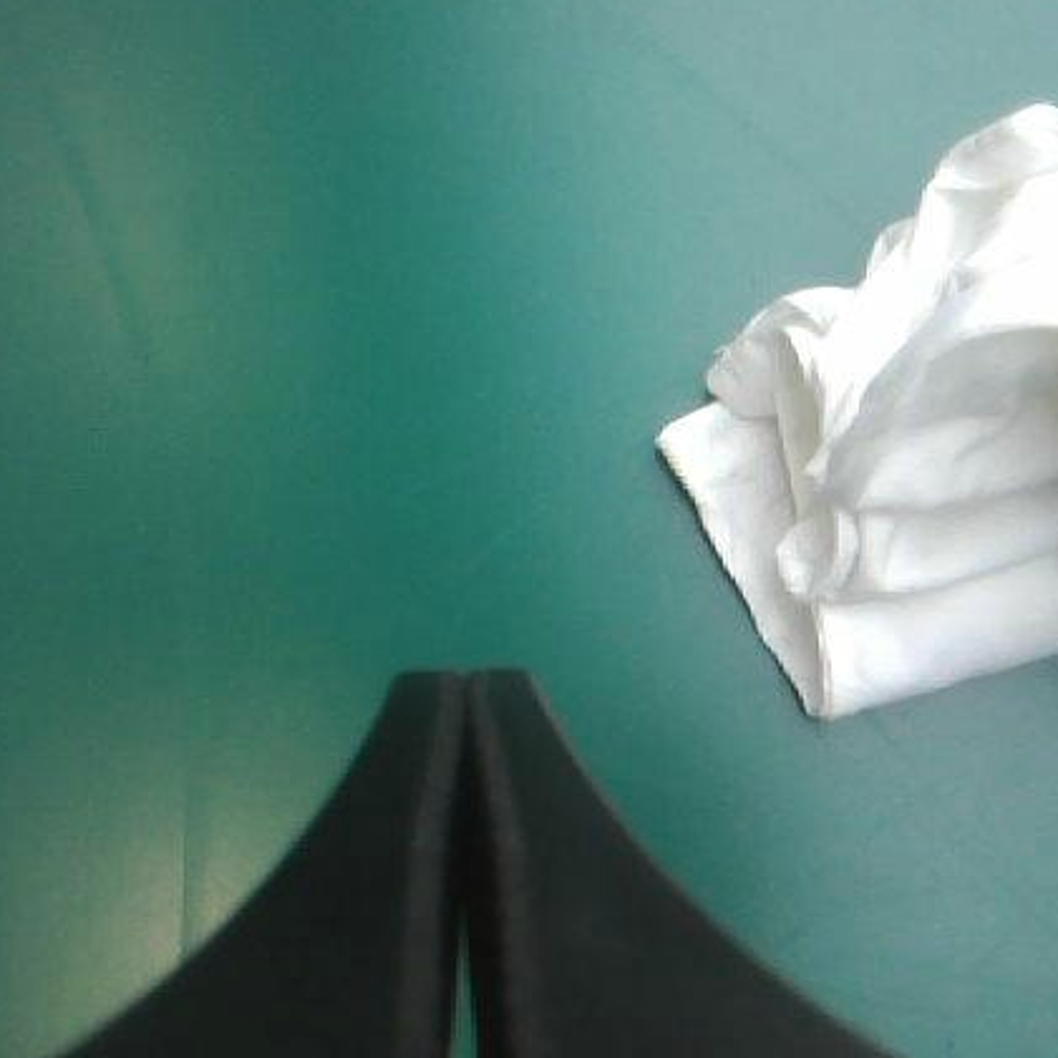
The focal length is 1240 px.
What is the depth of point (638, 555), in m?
0.363
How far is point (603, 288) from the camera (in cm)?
38.4
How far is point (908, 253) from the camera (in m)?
0.325
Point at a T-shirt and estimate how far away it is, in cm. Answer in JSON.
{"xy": [1001, 467], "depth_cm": 31.1}
